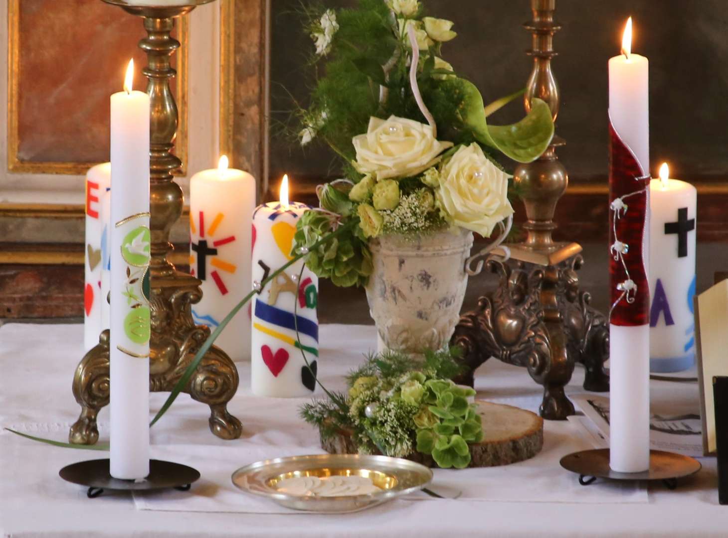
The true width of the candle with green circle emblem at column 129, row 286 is 0.04 m.
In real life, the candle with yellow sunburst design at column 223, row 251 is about 0.25 m long.
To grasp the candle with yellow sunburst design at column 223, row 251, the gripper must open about 0.08 m.
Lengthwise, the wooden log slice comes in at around 0.22 m.
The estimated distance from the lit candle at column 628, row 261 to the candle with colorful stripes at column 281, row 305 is 0.49 m.
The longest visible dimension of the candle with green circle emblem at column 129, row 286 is 0.37 m.
